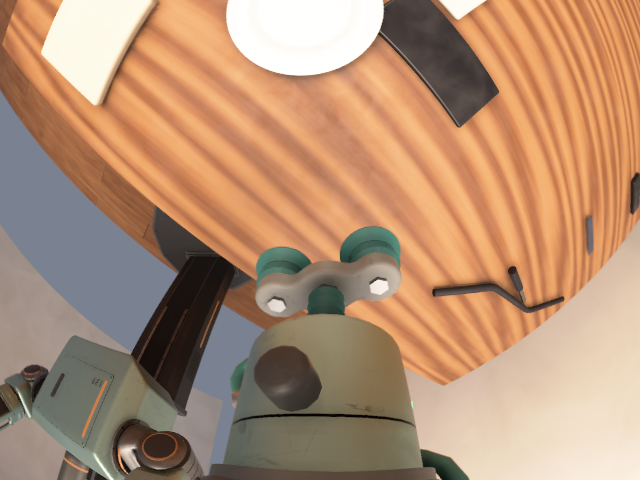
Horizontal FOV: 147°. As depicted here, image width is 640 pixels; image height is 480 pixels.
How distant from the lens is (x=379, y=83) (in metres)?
0.248

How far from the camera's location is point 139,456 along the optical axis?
8.10 inches

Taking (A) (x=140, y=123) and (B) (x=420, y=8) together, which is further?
(A) (x=140, y=123)

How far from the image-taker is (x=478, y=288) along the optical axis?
40.0 centimetres

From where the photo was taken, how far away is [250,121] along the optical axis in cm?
27.5

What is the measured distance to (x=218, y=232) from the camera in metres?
0.360

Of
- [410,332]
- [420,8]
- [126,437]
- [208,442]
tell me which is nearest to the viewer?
[420,8]

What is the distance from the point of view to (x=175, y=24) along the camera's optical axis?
0.637ft

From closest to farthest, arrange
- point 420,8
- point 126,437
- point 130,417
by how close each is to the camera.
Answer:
point 420,8, point 126,437, point 130,417

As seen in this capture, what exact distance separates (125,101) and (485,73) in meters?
0.495

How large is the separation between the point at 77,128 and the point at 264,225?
1.288ft

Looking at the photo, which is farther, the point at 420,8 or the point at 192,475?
the point at 192,475

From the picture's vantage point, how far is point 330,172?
0.310 metres

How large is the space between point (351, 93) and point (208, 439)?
3.415 m

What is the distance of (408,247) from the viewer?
1.214 ft

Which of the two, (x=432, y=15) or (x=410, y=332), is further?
(x=410, y=332)

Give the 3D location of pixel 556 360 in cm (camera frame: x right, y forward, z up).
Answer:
(80.3, 49.7, -40.9)

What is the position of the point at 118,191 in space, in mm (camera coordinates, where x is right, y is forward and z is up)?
(-1188, 1112, 286)

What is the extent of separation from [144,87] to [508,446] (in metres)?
1.250

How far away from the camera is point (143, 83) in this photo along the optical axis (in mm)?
233

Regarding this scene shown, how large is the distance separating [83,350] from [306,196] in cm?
61.0

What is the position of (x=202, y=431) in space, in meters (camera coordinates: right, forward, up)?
(-1.397, 2.107, -2.276)

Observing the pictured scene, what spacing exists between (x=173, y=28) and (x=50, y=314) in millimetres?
3310
